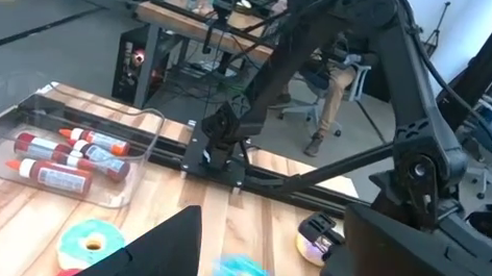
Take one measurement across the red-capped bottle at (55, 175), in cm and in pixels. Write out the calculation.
Physical span ≈ 12.4 cm
Edge pixels: (6, 163), (91, 185)
Span in the image = √((91 - 6)² + (185 - 163)²) = 88 px
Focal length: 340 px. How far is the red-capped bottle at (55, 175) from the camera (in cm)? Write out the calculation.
Depth = focal length · physical span / span in the image = 340 · 12.4 / 88 = 47.9 cm
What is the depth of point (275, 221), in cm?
63.4
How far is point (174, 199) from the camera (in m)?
0.586
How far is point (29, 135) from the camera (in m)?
0.530
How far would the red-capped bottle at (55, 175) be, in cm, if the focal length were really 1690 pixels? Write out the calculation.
Depth = focal length · physical span / span in the image = 1690 · 12.4 / 88 = 238.1 cm
